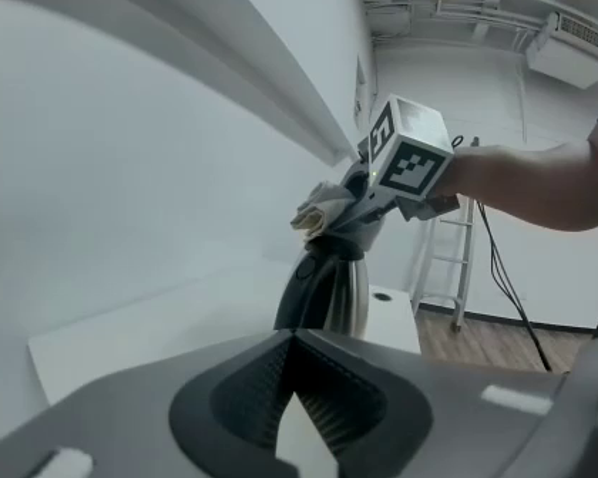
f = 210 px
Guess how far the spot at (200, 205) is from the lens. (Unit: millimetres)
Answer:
About 540 millimetres
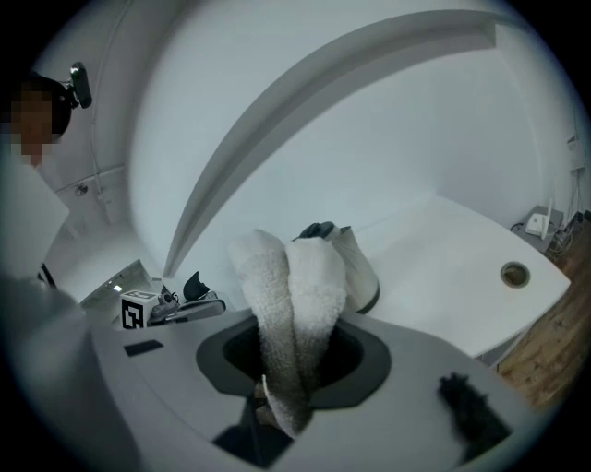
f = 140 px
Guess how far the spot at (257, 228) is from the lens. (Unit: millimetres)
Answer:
About 866 millimetres
